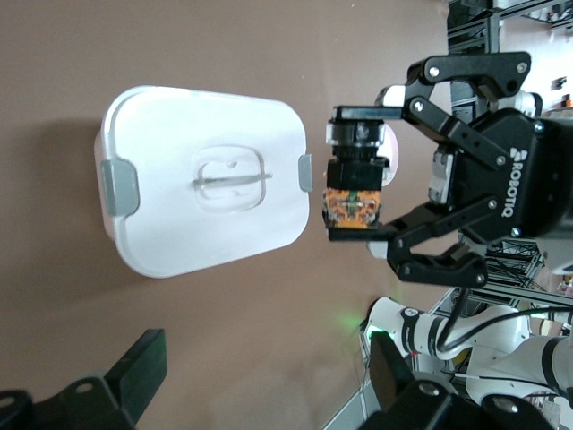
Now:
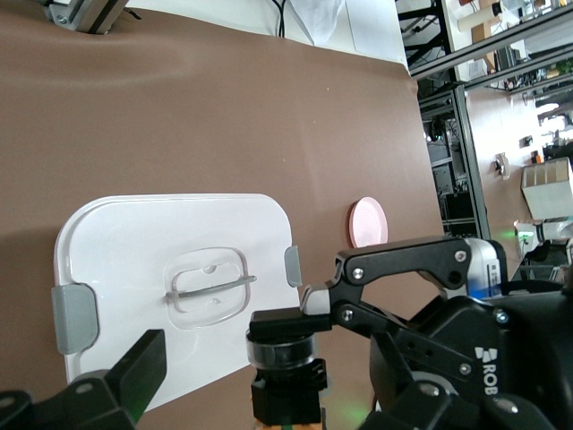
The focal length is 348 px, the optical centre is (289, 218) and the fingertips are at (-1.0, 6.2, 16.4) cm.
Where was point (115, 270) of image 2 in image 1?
[152, 152]
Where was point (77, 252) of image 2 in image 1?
[121, 131]
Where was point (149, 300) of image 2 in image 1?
[180, 183]
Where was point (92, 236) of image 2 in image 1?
[133, 118]
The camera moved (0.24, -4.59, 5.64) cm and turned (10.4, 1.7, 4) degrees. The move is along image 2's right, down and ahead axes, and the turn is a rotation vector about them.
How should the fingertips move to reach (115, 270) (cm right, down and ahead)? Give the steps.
Same point in image 1: (152, 152)
Lens distortion: small
Corrected for the turn = (152, 152) rotated by (-10.4, -1.7, -4) degrees = (140, 225)
Shift in y = 225 - 270 = -45 px
Pixels from centre = 225 - 218 = 7 px
Depth = (focal length * move down - pixels from centre * move ahead) / shift = (348 * (-4.59) - 7 * 5.64) / (-45) = (-1597.32 - 39.48) / (-45) = -1636.8 / (-45) = 36.4 cm
Right of the camera ≈ -18.4 cm
Down from the camera ≈ 5.4 cm
From the fingertips = (right, down, depth) - fingertips = (-18.4, 5.4, 36.4) - (-1.0, 6.2, 16.4) = (-17.4, -0.8, 20.0) cm
Would closing now pinch that exact spot? no
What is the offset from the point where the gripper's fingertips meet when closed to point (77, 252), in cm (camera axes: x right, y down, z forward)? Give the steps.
Same point in image 1: (121, 131)
Lens distortion: small
Corrected for the turn = (121, 131) rotated by (-10.4, -1.7, -4) degrees = (109, 207)
Shift in y = 207 - 252 = -45 px
Pixels from centre = 207 - 218 = -11 px
Depth = (focal length * move down - pixels from centre * move ahead) / shift = (348 * (-4.59) - (-11) * 5.64) / (-45) = (-1597.32 - (-62.04)) / (-45) = -1535.28 / (-45) = 34.1 cm
Right of the camera ≈ -20.9 cm
Down from the camera ≈ 3.3 cm
From the fingertips = (right, down, depth) - fingertips = (-20.9, 3.3, 34.1) - (-1.0, 6.2, 16.4) = (-19.9, -2.9, 17.7) cm
Would closing now pinch that exact spot? no
